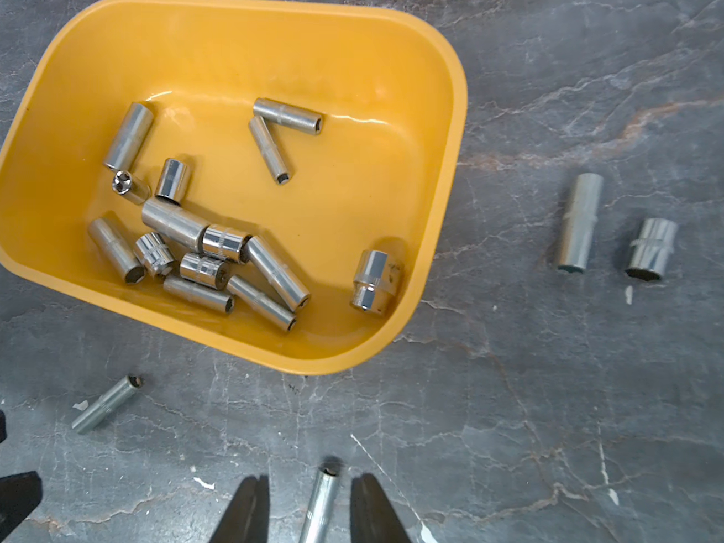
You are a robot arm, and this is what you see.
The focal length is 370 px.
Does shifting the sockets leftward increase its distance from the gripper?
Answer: Yep.
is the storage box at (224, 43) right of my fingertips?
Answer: Nope.
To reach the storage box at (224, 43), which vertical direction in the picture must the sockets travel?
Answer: Up.
